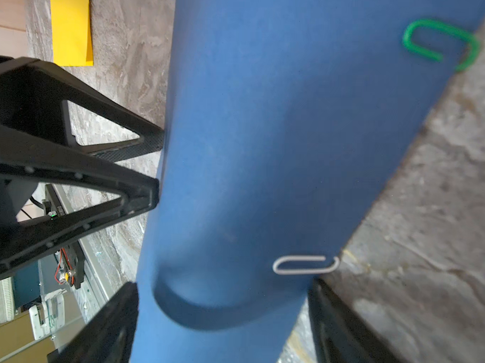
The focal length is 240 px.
the silver paperclip at pixel 306,266 lateral displacement from the jaws = 3.2 cm right
gripper aim correction toward the green paperclip at pixel 440,42 = 5.4 cm right, then 8.6 cm up
Image up/down needed from the gripper axis for the silver paperclip at pixel 306,266 = Up
